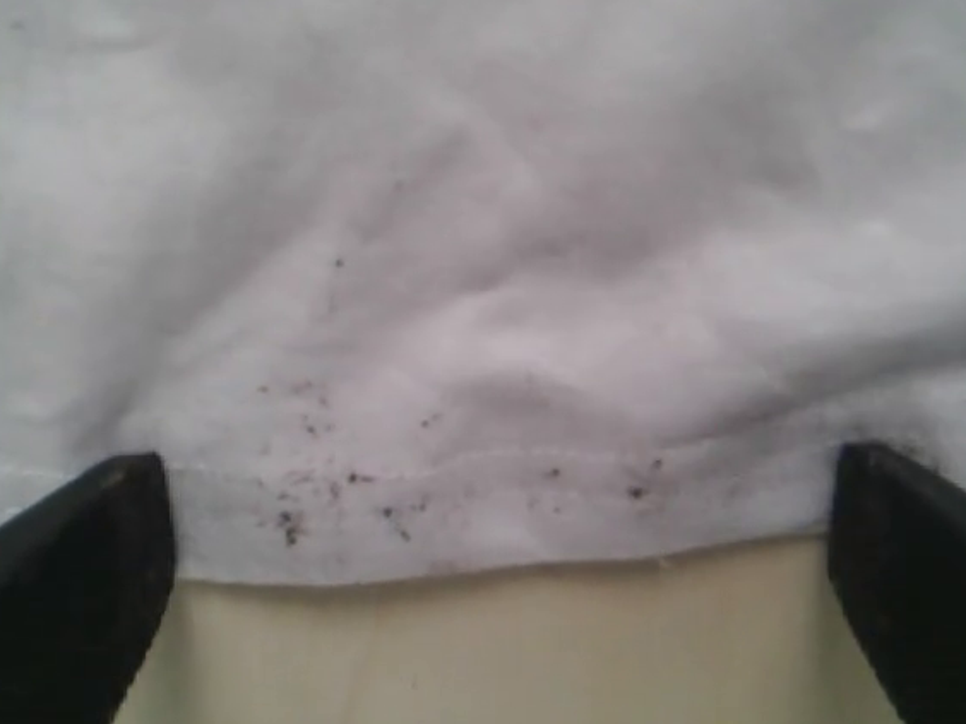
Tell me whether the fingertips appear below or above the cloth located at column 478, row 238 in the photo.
Below.
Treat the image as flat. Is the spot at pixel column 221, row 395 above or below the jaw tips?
Above.
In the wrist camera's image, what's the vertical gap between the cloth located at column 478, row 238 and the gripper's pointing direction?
38 millimetres up.
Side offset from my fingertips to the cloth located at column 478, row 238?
3 millimetres left.
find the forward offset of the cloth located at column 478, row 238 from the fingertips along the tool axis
6 millimetres.
